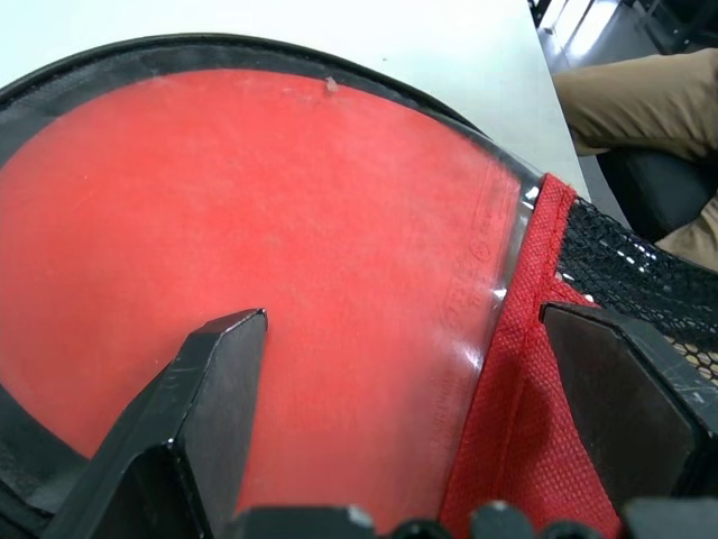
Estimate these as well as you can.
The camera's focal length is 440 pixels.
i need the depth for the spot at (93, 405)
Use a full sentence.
The camera sees the spot at (93, 405) at a depth of 8.5 cm.
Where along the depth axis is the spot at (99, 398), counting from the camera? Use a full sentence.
The spot at (99, 398) lies at roughly 8.7 cm from the camera.
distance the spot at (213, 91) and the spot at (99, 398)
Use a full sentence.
In the real scene, the spot at (213, 91) and the spot at (99, 398) are separated by 9.9 cm, point to point.
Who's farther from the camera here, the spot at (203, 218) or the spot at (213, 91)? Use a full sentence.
Seen from the camera, of the spot at (203, 218) and the spot at (213, 91) the further one is the spot at (213, 91).
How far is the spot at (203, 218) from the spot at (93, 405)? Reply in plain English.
Straight-line distance, the spot at (203, 218) to the spot at (93, 405): 5.2 cm.
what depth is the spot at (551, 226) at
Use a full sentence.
The spot at (551, 226) sits 13.1 cm from the camera.
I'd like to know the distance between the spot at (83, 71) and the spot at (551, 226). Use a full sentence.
The direct distance between the spot at (83, 71) and the spot at (551, 226) works out to 14.5 cm.
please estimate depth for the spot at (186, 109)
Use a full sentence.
The spot at (186, 109) appears at a camera distance of 13.3 cm.
